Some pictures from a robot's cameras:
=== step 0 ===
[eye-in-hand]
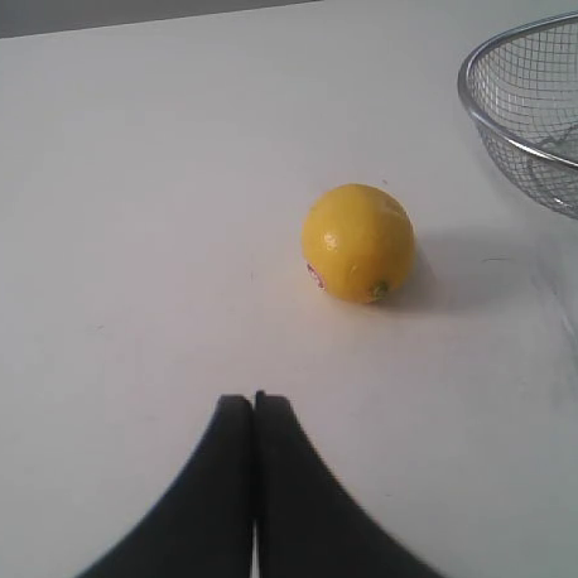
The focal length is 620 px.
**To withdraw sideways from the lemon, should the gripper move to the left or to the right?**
left

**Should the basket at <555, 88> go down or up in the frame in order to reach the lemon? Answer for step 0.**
down

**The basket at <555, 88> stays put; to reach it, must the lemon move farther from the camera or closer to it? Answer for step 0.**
farther

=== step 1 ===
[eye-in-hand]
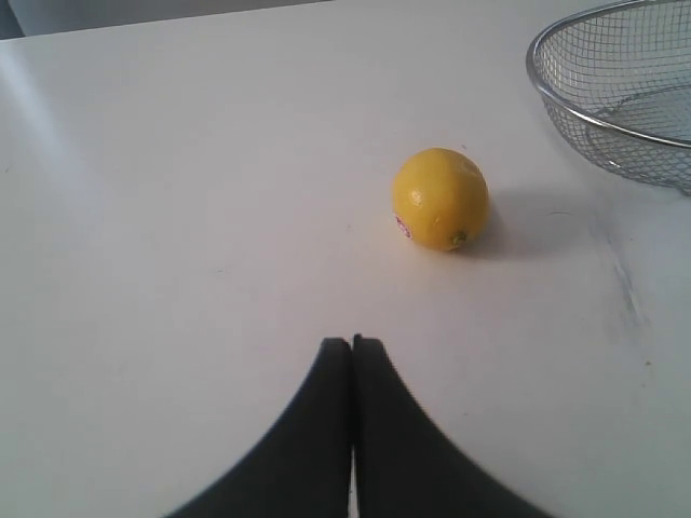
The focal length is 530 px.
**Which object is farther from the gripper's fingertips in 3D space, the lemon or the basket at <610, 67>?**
the basket

